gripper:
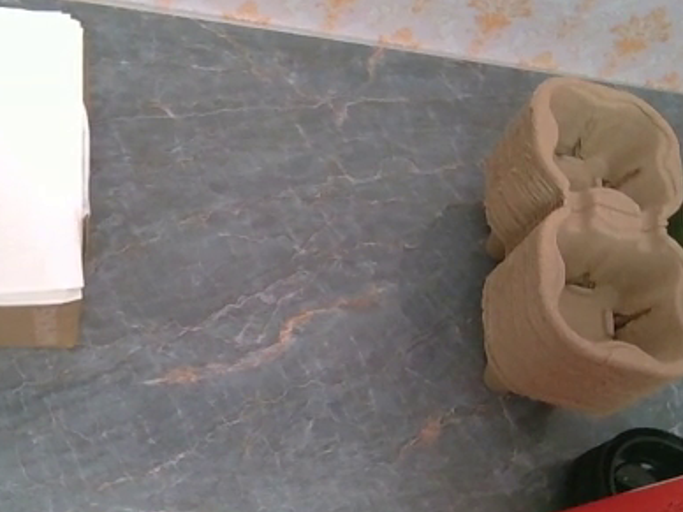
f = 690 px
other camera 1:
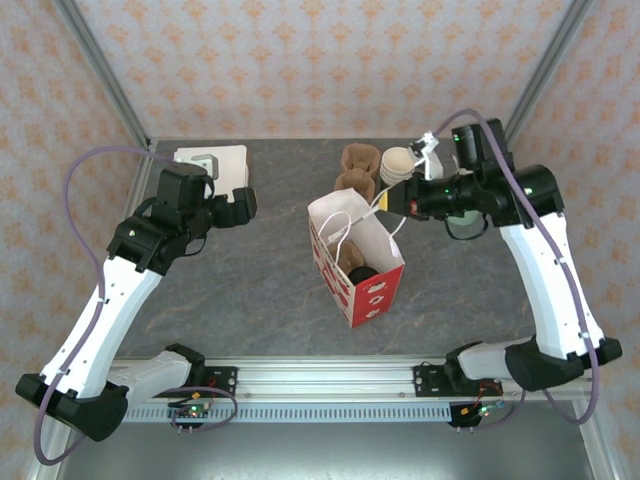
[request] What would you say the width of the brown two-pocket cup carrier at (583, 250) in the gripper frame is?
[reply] About 12.3 cm.
